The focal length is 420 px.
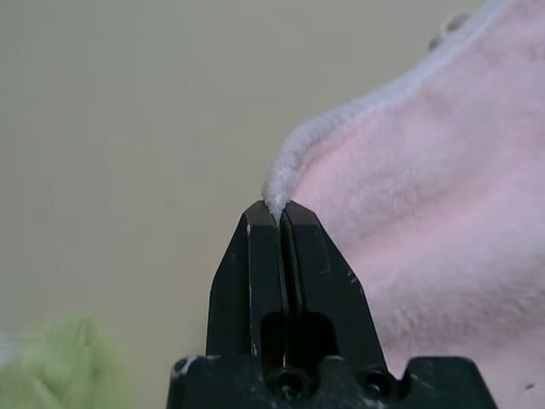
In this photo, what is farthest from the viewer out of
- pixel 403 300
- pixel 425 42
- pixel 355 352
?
pixel 425 42

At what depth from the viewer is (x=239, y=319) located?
81 millimetres

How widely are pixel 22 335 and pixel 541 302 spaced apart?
24.1 centimetres

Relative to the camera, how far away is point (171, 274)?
0.214 meters

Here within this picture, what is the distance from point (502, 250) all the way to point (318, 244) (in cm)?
8.1

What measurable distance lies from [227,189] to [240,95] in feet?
0.241

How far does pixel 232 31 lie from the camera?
314mm

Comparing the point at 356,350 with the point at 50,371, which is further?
the point at 50,371

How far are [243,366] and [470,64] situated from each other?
0.175 metres

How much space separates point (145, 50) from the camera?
1.135ft

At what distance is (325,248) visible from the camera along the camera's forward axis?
98 mm

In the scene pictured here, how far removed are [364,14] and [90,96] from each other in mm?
222

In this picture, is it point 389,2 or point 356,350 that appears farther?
point 389,2

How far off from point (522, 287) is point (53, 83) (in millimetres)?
390

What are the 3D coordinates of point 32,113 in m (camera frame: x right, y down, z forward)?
(-0.211, -0.080, 0.356)

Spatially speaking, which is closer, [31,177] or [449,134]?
[449,134]

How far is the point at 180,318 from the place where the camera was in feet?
0.651

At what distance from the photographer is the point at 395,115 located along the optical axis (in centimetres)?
17.4

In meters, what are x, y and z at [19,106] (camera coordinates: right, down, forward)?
(-0.234, -0.091, 0.373)

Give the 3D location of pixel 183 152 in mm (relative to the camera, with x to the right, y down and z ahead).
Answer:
(-56, -33, 261)

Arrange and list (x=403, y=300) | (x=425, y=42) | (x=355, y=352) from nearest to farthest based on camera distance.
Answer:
(x=355, y=352) < (x=403, y=300) < (x=425, y=42)

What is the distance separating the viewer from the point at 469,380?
65 millimetres

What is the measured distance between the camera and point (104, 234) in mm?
246
